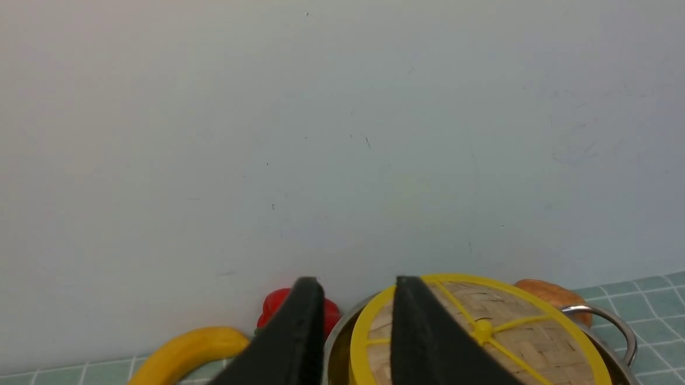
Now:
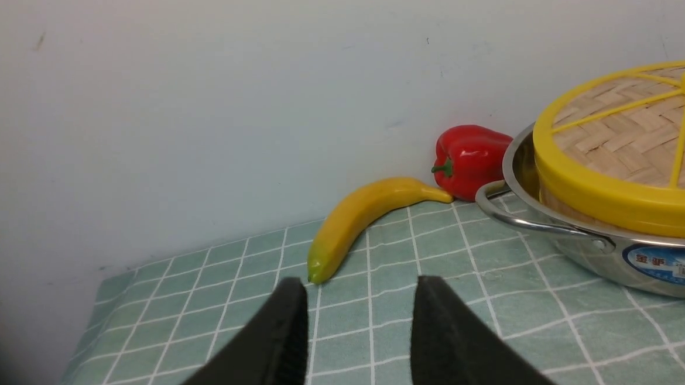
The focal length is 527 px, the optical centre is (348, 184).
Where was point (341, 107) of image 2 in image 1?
[172, 253]
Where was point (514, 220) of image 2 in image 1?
out of view
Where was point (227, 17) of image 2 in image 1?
[59, 151]
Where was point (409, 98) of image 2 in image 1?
[245, 253]
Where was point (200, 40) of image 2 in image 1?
[21, 167]
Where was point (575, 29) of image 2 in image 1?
[403, 218]
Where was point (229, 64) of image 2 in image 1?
[52, 196]
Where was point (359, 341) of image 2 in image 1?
out of view
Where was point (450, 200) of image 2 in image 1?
hidden
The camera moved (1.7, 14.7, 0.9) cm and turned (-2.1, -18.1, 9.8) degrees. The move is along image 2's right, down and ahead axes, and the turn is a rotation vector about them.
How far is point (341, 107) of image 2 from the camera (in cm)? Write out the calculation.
Same point in image 1: (172, 253)
Lens distortion: small
Without the rotation = (172, 253) rotated by (2.1, 18.1, -9.8) degrees = (356, 244)
Parallax in y = 244 − 107 = 137 px
Pixels from centre = 244 − 184 = 60 px
Depth = (focal length × move down − pixels from centre × move ahead) / parallax = (527 × 14.7 − 60 × 0.9) / 137 = (7746.9 − 54) / 137 = 7692.9 / 137 = 56.2 cm
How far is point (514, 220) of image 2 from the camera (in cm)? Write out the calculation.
Same point in image 1: out of view, so can't triangulate
Depth ≈ 35.9 cm
